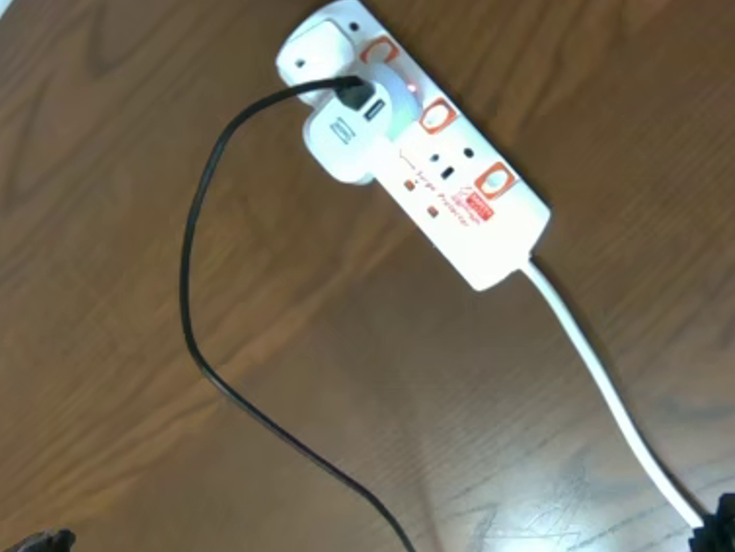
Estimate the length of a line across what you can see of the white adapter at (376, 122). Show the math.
Physical size ≈ 20.7 cm
Endpoints: (292, 32), (514, 270)
Size in the image = sqrt((514 - 292)^2 + (270 - 32)^2) = 325 px
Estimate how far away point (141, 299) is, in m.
0.495
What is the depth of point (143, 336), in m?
0.499
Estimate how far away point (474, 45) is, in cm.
40.0
